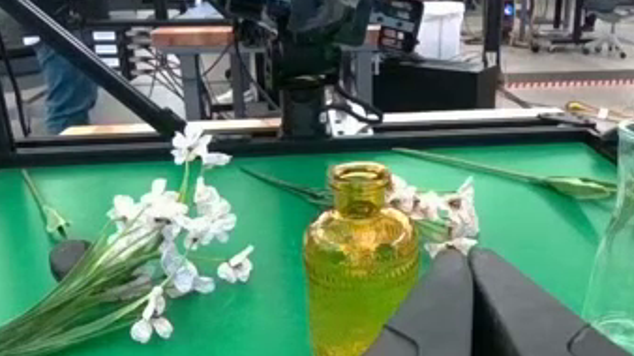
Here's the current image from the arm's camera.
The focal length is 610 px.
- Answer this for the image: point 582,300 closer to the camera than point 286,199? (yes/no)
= yes
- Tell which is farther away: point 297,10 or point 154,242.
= point 297,10
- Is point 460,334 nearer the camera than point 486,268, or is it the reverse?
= point 460,334
